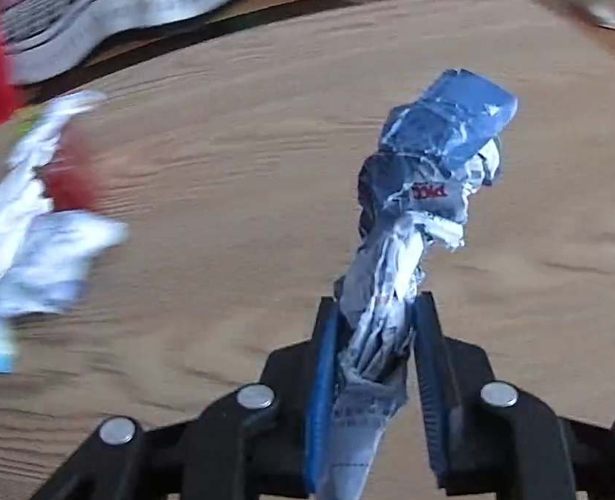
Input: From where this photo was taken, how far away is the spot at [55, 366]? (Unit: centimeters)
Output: 26.5 centimeters
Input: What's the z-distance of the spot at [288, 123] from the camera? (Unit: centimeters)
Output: 35.5 centimeters
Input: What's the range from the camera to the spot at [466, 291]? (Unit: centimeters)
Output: 23.2 centimeters
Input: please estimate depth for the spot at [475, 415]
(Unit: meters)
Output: 0.076 meters
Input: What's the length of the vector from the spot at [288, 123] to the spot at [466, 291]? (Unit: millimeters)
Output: 202 millimeters
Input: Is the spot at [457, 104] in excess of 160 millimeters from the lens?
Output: No
